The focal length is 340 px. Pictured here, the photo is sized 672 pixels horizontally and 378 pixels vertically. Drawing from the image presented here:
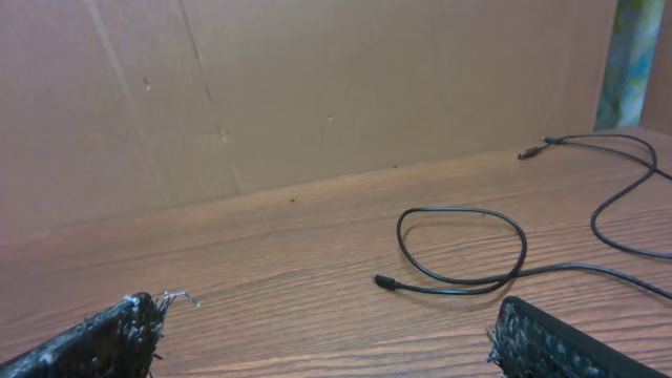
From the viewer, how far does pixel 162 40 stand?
540mm

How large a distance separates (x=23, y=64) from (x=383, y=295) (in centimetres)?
67.0

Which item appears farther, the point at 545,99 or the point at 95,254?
the point at 545,99

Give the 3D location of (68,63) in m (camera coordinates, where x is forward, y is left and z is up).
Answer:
(0.551, 0.432, 0.203)

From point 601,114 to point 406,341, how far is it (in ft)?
1.90

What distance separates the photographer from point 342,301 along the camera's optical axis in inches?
13.82

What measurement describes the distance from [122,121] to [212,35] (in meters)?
0.22

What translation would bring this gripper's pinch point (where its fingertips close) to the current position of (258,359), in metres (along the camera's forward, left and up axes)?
(0.210, 0.066, -0.120)

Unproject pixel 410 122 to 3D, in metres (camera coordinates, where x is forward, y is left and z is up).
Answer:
(0.602, -0.136, 0.115)

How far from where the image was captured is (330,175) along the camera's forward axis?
0.64 m

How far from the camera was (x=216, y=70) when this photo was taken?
561mm

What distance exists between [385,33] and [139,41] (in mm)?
394

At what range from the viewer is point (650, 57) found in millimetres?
560

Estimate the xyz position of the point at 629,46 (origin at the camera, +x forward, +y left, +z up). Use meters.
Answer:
(0.557, -0.489, 0.232)

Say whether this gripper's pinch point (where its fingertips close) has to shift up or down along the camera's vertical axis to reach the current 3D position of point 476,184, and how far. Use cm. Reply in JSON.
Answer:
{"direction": "up", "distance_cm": 4.0}

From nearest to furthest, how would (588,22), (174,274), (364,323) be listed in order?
(364,323) < (174,274) < (588,22)

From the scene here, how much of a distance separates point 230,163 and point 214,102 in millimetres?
112

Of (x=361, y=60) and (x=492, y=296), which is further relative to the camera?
(x=361, y=60)

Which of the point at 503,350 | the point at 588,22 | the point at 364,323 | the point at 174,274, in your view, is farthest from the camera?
the point at 588,22

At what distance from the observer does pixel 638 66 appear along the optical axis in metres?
0.57

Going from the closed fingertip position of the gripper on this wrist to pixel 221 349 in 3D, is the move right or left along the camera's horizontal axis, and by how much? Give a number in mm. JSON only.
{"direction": "left", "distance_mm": 107}

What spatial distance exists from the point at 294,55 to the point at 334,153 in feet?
0.59

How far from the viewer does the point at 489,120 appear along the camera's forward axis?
23.71 inches

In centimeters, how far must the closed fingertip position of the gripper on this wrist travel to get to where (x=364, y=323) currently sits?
24.5

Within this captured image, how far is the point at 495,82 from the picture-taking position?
0.57 metres

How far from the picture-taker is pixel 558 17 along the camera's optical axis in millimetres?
532

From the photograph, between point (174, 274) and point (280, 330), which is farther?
point (174, 274)
